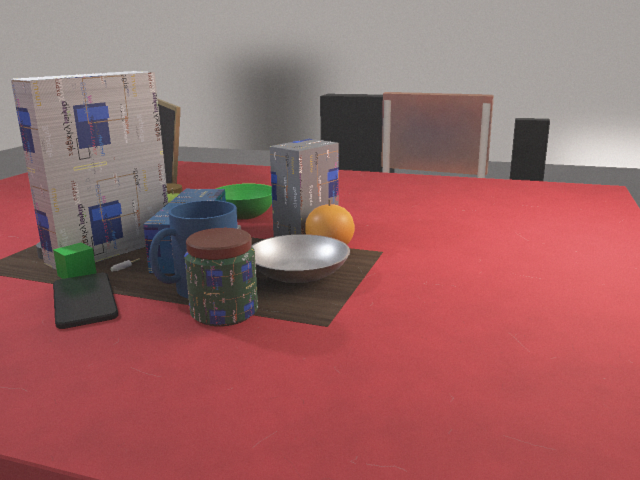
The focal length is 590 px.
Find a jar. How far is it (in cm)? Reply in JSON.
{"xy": [221, 276], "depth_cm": 67.3}
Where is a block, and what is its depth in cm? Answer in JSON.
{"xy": [74, 260], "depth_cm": 83.1}
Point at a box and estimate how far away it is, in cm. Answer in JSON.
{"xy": [92, 159], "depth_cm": 86.6}
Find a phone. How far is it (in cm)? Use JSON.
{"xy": [83, 300], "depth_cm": 75.6}
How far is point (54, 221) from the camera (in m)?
0.841
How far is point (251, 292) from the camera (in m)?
0.704
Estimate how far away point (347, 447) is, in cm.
49.3
